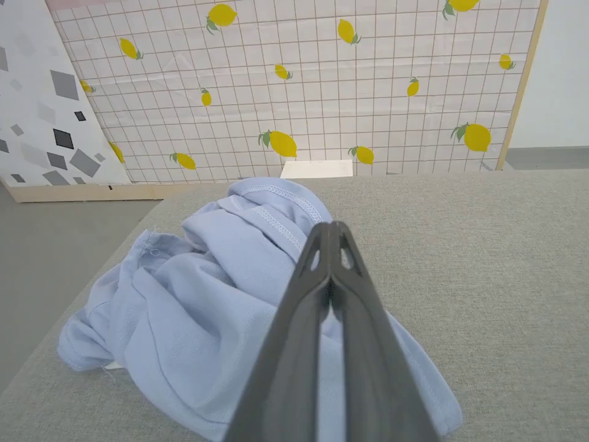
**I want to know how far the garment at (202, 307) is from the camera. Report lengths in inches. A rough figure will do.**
It's about 8 inches away.

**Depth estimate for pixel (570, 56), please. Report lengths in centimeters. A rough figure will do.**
The depth is 77 centimeters.

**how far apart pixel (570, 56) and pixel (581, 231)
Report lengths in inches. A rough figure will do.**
Best guess: 33 inches.

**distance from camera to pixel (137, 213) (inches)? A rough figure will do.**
It's roughly 41 inches from the lens.

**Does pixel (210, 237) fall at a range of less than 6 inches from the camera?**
No.

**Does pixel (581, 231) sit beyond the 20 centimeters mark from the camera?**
Yes.

